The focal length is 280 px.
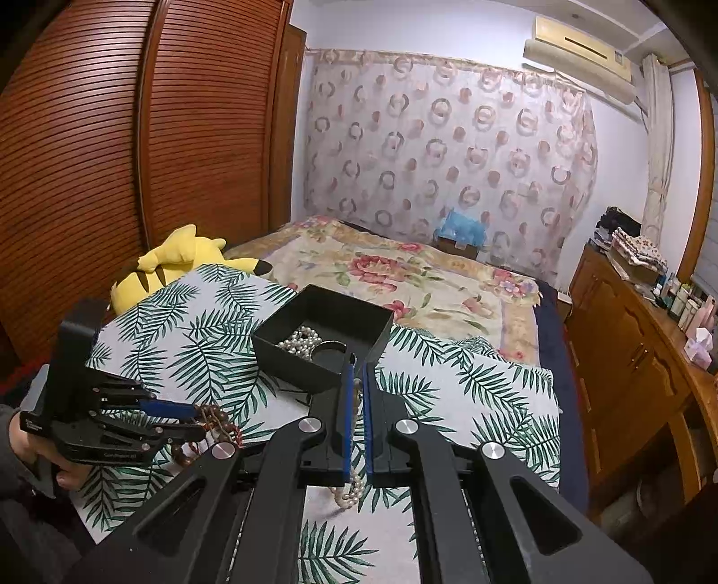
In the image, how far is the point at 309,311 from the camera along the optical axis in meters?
0.394

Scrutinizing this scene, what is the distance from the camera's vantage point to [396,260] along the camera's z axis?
129.9 centimetres

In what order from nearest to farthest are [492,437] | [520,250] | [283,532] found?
[283,532] → [492,437] → [520,250]

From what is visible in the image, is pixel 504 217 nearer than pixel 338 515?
No

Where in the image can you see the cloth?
(329, 546)

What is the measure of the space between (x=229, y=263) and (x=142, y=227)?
17.03 inches

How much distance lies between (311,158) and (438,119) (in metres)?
1.108

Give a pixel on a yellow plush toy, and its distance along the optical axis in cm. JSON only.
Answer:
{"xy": [168, 265], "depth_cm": 66.6}

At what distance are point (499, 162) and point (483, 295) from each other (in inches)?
46.18

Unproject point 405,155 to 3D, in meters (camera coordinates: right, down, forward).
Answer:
(0.362, -1.105, 1.836)

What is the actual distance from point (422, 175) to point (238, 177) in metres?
1.336

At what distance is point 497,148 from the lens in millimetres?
1547

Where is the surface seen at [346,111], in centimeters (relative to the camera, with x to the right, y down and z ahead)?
(-8.9, -152.2, 181.1)

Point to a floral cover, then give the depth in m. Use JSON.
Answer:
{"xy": [404, 274], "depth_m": 1.193}

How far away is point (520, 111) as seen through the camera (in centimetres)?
132.4

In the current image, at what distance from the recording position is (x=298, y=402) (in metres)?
0.289

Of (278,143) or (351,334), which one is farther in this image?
(278,143)

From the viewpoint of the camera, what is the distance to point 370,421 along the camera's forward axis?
8.4 cm

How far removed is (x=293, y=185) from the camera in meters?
2.327

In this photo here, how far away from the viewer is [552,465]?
217 mm
